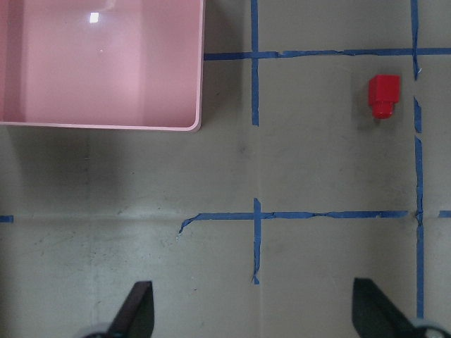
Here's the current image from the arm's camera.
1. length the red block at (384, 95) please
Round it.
6 centimeters
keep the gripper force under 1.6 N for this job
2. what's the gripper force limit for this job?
1.6 N
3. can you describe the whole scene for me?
a grey surface is marked out with lines of blue tape, with part of a pink open container at the top left and a small red object at the upper right. two dark gripper fingers poke in from the bottom edge.
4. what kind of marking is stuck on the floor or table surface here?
crossing strips of blue tape
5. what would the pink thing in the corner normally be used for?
it looks like an open tray or bin, normally used for holding or carrying things.
